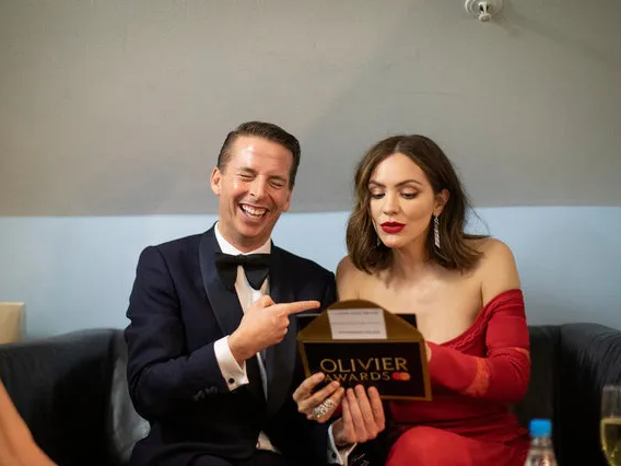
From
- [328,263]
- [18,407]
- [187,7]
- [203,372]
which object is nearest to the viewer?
[203,372]

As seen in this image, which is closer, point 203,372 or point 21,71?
point 203,372

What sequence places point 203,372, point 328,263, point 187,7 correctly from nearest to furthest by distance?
point 203,372
point 187,7
point 328,263

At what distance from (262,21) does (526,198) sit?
1152 mm

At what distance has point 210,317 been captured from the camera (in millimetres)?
1893

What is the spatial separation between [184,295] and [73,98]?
39.8 inches

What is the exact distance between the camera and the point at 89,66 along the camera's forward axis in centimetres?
246

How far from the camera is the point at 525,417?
236cm

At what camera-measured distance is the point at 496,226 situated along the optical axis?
2.73 metres

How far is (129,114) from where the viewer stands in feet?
8.41

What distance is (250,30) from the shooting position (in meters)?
2.37

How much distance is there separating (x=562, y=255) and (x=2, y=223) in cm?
209

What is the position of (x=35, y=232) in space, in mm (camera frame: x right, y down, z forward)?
(-1038, -2, 2790)

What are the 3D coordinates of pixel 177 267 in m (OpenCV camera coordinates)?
(-0.35, 0.09, 1.93)

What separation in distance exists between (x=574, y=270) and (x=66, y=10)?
6.47ft

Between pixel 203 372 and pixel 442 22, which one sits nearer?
pixel 203 372

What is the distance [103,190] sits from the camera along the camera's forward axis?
274 cm

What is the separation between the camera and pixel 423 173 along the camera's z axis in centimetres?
195

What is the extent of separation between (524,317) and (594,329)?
567 mm

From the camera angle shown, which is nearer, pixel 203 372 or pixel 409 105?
pixel 203 372

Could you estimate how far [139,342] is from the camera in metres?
1.82

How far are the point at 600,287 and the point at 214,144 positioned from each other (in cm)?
150

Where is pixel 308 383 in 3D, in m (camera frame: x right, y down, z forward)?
(0.00, 0.33, 1.63)
